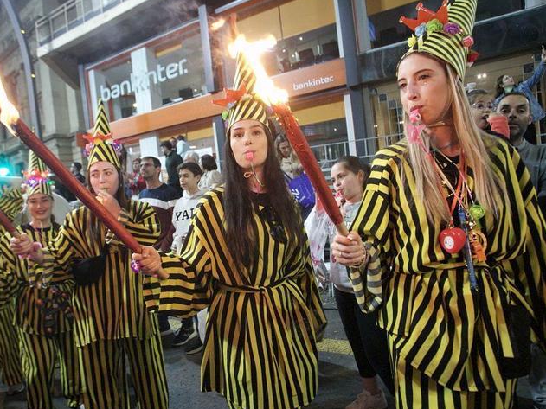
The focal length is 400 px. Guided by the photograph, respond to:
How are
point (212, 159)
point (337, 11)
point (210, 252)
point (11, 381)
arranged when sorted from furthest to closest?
point (337, 11) > point (212, 159) > point (11, 381) > point (210, 252)

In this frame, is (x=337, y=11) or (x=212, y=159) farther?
(x=337, y=11)

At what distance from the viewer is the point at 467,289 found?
5.46ft

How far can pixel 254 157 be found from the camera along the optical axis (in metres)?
2.28

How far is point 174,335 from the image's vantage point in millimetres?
5603

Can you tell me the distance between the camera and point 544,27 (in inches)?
412

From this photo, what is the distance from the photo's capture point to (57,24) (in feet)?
67.3

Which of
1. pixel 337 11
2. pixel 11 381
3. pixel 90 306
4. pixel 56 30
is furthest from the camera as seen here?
pixel 56 30

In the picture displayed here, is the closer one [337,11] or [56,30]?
[337,11]

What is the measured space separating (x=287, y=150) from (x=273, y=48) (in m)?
10.1

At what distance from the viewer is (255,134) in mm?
2289

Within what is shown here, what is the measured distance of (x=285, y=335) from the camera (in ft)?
7.27

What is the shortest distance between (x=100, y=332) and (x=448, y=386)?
91.2 inches

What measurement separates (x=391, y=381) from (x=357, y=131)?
10919 mm

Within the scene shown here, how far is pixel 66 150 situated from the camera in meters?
21.5

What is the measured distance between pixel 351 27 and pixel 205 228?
12.4 m

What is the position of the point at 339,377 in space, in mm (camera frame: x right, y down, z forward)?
(653, 1714, 3981)

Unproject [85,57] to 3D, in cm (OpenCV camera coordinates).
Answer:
(-955, -747, 1970)

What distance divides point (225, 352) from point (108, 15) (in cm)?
1861

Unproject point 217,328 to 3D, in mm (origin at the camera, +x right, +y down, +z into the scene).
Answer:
(-315, 698, 2226)

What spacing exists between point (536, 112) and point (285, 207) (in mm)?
3803

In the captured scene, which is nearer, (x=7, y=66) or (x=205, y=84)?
(x=205, y=84)

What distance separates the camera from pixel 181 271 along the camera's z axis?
2.12 m
